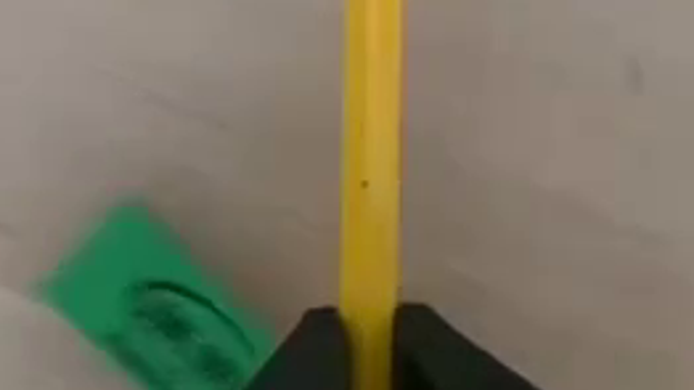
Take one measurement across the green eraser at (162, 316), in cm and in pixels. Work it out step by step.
Real size ~ 1.9 cm
Edges: (119, 364), (203, 272)
Size in pixels = sqrt((203 - 119)**2 + (364 - 272)**2) = 125 px
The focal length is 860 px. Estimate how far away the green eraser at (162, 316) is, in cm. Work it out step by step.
Depth = focal length * real size / size in pixels = 860 * 1.9 / 125 = 13.1 cm
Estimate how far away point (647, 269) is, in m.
0.13
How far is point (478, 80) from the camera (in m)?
0.13
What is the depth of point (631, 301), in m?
0.13
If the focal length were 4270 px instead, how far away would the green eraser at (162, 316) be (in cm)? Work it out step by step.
Depth = focal length * real size / size in pixels = 4270 * 1.9 / 125 = 64.9 cm
